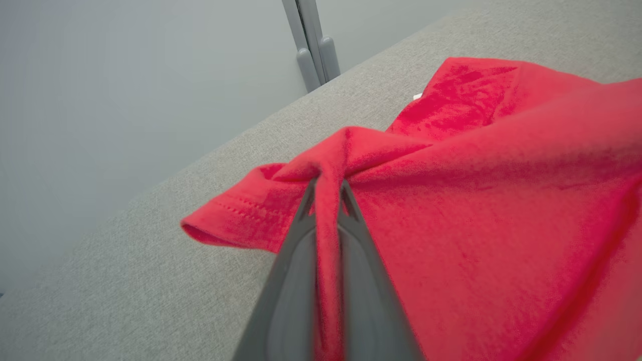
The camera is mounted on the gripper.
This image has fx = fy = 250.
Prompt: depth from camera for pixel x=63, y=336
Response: 18.7 cm

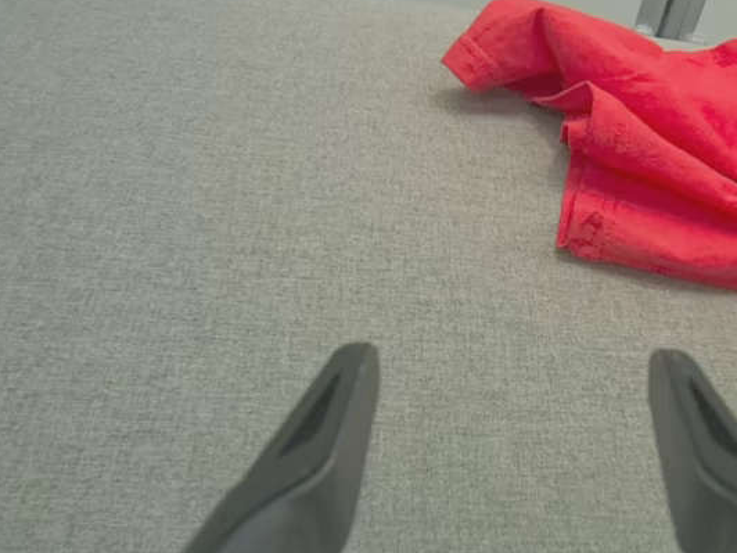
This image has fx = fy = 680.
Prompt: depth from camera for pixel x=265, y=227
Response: 26.3 cm

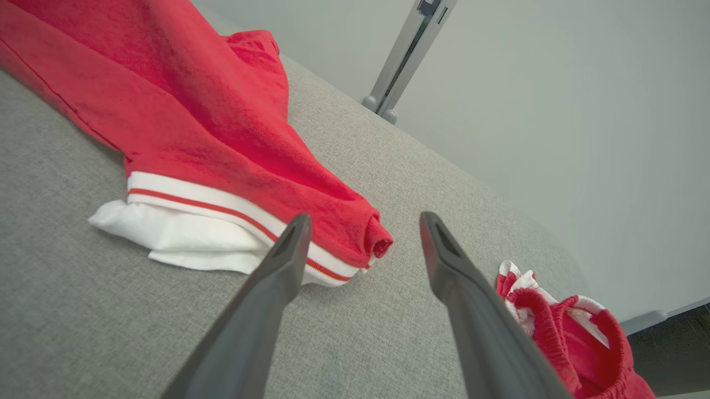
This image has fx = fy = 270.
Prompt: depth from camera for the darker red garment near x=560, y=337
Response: 20.3 cm

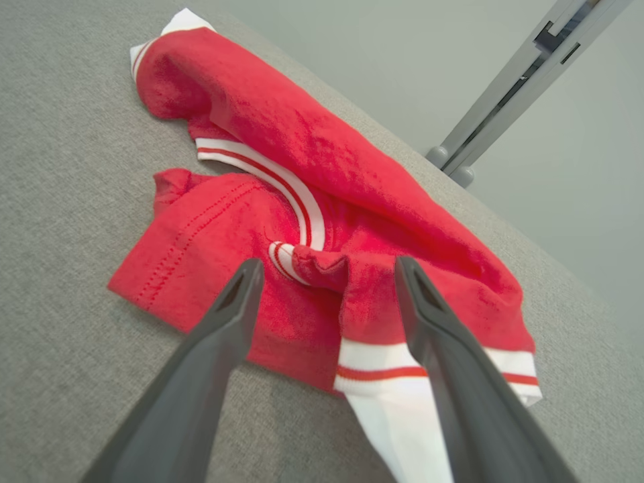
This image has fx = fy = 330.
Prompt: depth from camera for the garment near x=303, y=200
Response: 18.1 cm

